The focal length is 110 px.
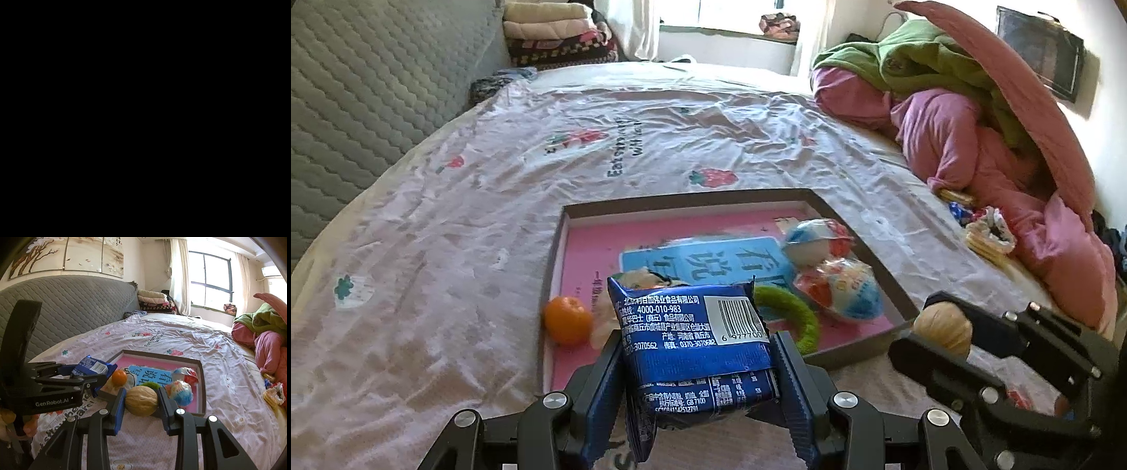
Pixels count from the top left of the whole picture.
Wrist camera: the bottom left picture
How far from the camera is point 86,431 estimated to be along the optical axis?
60 millimetres

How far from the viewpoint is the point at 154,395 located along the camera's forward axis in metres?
0.104

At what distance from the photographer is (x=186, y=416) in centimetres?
6.6

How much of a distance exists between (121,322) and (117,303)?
1.437 feet

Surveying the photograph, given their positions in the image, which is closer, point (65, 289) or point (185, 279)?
point (65, 289)

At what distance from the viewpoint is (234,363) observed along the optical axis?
0.359m

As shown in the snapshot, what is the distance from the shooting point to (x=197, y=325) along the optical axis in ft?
3.314

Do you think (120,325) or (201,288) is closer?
(120,325)

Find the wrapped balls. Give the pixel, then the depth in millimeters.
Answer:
(181, 392), 201 millimeters

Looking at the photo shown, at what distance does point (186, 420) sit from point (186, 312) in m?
2.670

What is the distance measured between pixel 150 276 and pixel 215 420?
10.114 ft

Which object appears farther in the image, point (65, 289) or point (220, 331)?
point (220, 331)

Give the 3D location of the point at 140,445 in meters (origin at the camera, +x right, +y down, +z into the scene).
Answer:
(-0.004, 0.144, 0.152)

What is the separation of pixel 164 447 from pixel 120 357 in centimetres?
35.2

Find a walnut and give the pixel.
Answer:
[141, 401]

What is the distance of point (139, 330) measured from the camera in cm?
72.2

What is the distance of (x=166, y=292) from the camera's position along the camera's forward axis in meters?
2.233

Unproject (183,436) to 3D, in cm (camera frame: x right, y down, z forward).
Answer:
(2.4, 4.3, 4.9)

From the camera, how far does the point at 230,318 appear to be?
1.972 m
